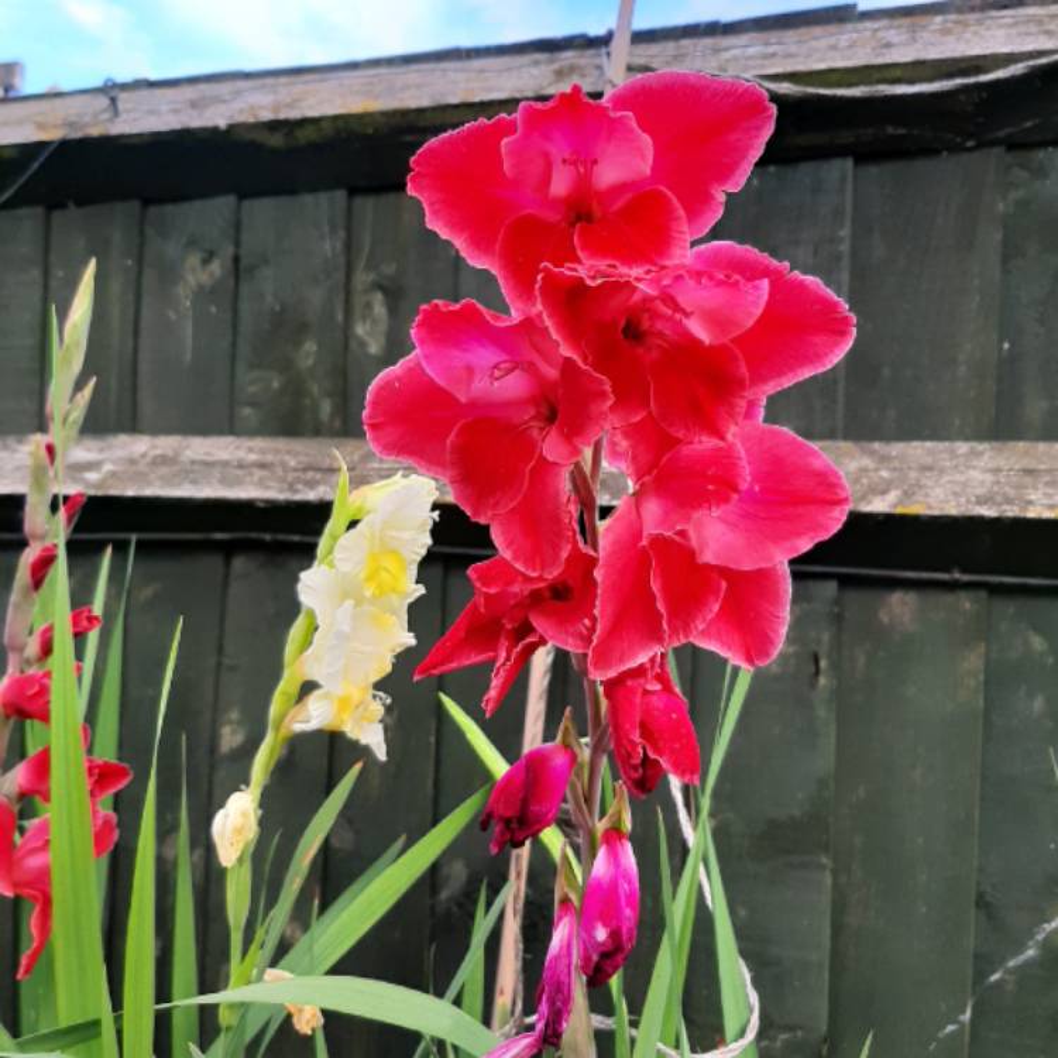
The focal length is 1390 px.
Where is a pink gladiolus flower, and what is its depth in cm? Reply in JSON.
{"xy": [591, 177], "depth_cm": 44.6}
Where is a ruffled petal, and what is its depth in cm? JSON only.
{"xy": [698, 136], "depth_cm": 44.9}
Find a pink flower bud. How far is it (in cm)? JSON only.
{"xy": [610, 909], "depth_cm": 42.0}
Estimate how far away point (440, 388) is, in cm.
45.8
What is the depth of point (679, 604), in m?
0.44
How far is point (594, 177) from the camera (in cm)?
44.6
